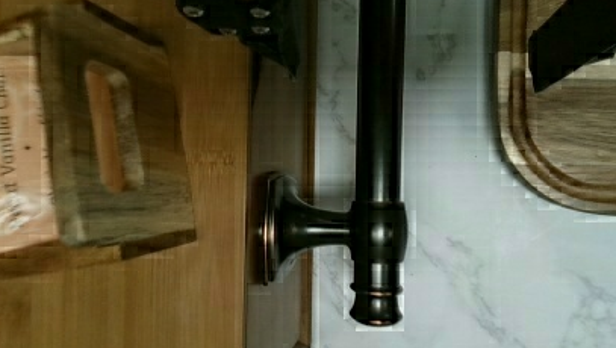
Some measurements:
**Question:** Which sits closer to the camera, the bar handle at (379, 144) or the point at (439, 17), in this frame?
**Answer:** the bar handle at (379, 144)

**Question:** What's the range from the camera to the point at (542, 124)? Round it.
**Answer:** 10 inches

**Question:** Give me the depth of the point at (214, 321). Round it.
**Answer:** 7 inches

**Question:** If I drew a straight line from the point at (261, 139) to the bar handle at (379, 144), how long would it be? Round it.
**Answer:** 2 inches

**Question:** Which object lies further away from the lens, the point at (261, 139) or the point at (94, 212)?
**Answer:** the point at (261, 139)

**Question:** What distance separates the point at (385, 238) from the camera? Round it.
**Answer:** 8 inches

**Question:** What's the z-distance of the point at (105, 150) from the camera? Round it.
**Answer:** 5 inches

